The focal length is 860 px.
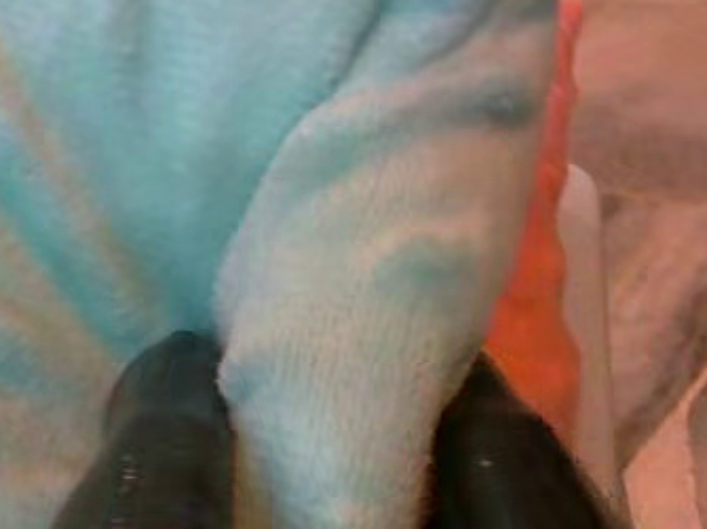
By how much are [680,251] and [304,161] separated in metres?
0.738

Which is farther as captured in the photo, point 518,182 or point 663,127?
point 663,127

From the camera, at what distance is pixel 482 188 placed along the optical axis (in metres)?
0.092

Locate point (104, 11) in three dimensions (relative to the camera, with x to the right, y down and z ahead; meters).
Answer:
(-0.028, -0.028, 0.096)

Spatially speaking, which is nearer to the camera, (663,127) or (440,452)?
(440,452)

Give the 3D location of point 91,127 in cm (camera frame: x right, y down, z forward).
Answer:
(-3.1, -1.6, 9.9)

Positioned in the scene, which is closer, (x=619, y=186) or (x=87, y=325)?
(x=87, y=325)

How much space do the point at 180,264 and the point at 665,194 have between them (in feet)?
2.595

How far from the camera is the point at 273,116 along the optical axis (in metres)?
0.096

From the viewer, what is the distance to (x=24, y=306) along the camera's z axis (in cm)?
9.5

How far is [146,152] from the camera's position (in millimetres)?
99

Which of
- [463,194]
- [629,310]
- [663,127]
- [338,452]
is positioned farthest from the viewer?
[663,127]

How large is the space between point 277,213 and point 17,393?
34 mm

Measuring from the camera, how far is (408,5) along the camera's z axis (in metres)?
0.096

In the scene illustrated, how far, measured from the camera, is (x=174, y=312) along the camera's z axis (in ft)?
0.334

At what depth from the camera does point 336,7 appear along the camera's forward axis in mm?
95

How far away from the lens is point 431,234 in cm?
8.4

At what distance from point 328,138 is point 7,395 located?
0.144ft

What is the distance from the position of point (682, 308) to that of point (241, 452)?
0.704 metres

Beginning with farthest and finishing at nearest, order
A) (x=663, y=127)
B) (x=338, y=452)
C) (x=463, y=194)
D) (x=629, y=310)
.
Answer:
(x=663, y=127)
(x=629, y=310)
(x=463, y=194)
(x=338, y=452)

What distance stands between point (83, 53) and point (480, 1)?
0.045 meters

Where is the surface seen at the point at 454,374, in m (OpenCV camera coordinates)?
(0.009, 0.010, 0.079)

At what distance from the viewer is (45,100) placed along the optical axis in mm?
98
